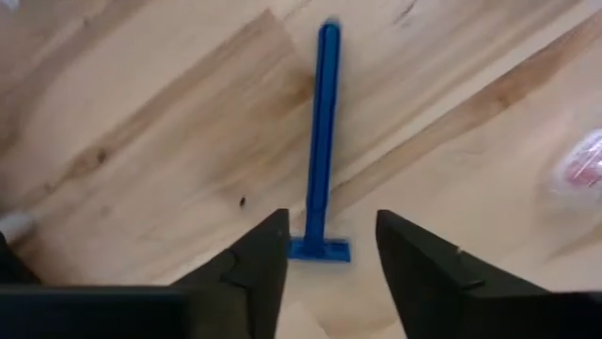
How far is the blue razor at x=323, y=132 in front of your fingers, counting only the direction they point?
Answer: About 4.1 centimeters.
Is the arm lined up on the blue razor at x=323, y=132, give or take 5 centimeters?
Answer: Yep.
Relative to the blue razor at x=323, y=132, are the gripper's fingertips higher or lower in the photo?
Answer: Lower.
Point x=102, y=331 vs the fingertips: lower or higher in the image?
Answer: Lower.
